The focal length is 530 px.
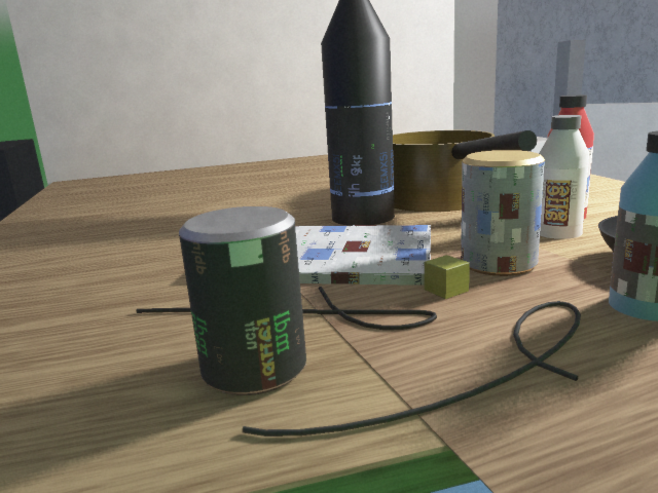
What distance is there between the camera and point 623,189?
0.405 metres

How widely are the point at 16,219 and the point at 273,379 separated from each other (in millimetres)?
724

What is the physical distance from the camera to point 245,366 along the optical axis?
33.4cm

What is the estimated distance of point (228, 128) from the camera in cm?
127.4

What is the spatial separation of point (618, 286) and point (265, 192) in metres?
0.644

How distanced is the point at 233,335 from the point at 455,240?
1.199 feet

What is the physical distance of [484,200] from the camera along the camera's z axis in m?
0.489

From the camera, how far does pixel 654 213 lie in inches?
15.08

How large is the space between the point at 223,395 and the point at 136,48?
105.0 centimetres

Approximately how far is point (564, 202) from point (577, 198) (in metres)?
0.014

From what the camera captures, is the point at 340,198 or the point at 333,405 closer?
the point at 333,405

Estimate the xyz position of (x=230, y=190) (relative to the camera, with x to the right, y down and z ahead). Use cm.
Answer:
(-18.2, -10.4, 98.8)

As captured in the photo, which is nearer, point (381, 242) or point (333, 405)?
point (333, 405)

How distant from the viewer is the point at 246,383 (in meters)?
0.337

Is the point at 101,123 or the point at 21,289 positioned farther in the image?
the point at 101,123

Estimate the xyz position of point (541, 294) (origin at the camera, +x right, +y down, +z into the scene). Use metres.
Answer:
(0.185, 0.042, 0.463)

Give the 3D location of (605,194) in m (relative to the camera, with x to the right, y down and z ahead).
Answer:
(0.407, -0.077, 0.785)

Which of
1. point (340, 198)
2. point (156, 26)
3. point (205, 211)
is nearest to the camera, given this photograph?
point (340, 198)

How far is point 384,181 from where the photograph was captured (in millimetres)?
698

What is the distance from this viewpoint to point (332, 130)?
687 millimetres

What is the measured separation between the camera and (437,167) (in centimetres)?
72.9

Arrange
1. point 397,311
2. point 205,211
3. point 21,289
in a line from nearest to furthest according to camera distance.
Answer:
point 397,311 < point 21,289 < point 205,211

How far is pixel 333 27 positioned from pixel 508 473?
550 mm
